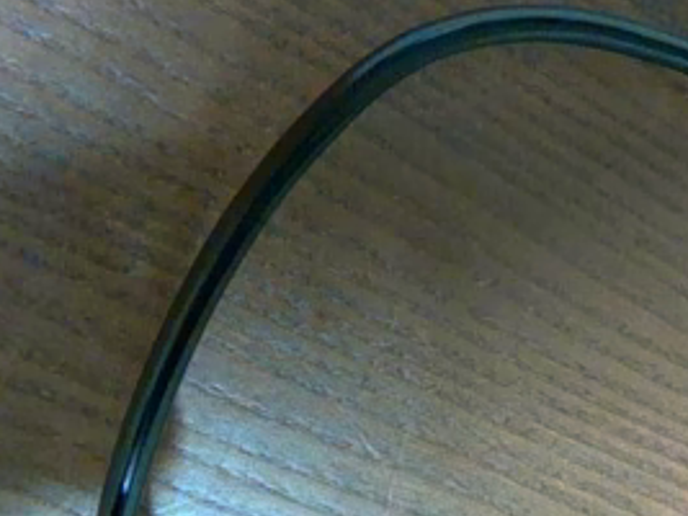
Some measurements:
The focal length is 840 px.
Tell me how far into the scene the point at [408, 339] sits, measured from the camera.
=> 12 centimeters.
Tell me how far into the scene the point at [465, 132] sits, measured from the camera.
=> 12 centimeters.
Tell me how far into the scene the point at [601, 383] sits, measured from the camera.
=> 13 centimeters.
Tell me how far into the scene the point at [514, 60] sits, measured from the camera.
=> 12 centimeters.
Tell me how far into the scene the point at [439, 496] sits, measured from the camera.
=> 13 centimeters.
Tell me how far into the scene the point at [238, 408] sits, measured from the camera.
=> 12 centimeters.
